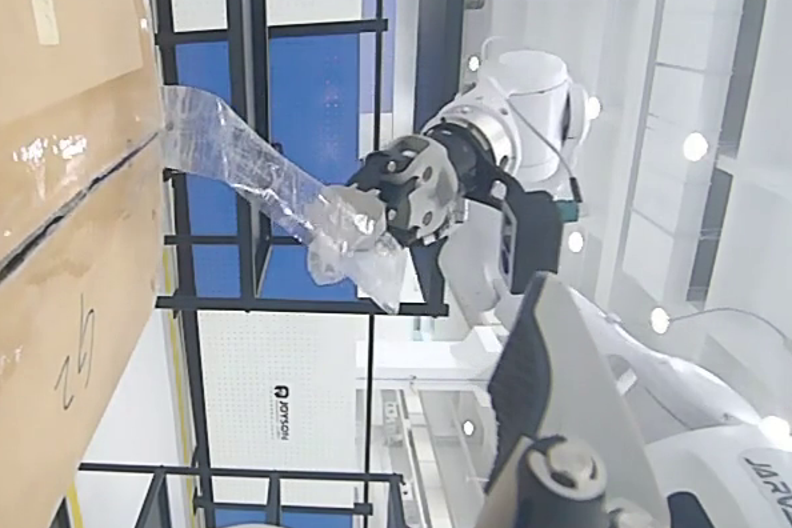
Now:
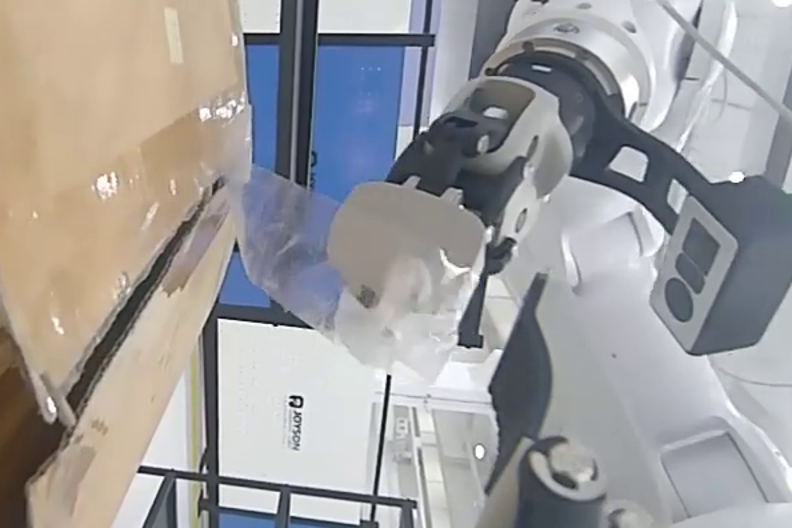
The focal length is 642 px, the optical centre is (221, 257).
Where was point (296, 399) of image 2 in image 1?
[281, 389]
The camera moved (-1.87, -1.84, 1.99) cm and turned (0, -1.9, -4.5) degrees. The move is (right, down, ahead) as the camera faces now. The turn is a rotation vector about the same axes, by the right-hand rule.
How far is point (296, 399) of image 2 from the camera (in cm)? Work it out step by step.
Same point in image 1: (281, 389)
Lens distortion: small
Corrected for the turn = (281, 389) rotated by (0, 1.9, 4.5) degrees = (292, 395)
Shift in x = 292 - 296 = -4 px, too small to triangulate
Depth by eye ~ 364.7 cm
